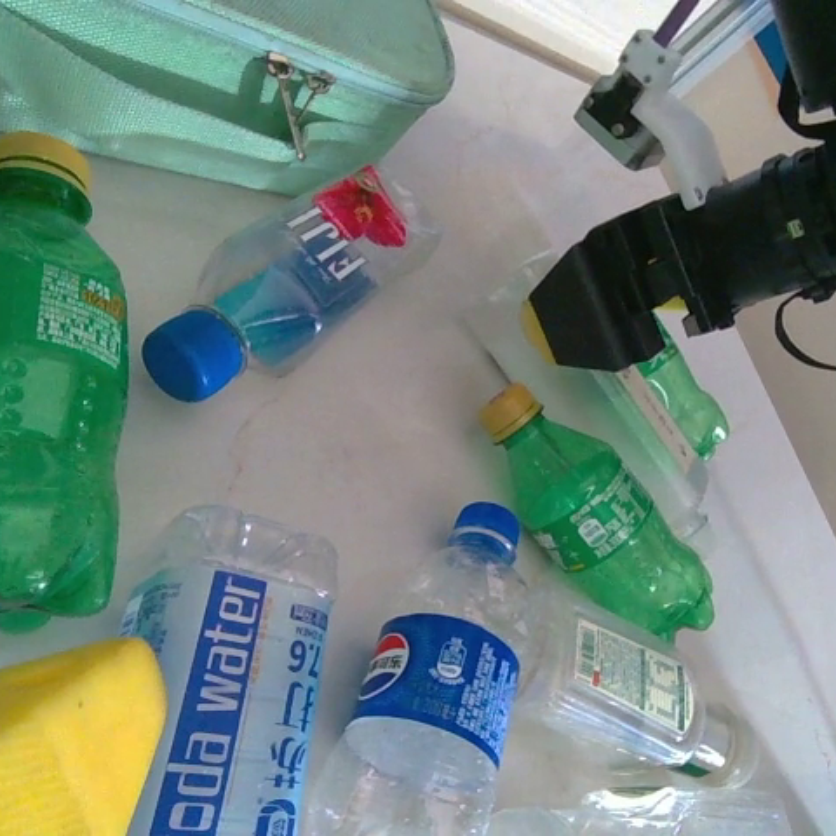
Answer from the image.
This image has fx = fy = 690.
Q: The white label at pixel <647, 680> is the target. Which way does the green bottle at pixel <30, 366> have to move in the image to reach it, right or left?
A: right
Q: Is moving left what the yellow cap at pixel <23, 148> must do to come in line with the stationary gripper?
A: No
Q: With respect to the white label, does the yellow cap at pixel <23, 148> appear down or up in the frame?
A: up
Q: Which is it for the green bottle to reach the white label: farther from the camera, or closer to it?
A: farther
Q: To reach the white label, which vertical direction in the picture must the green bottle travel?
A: down
